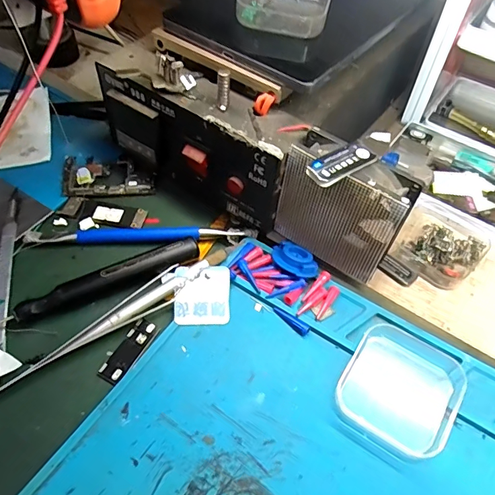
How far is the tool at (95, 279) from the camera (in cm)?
29.2
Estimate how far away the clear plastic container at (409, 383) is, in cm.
25.9
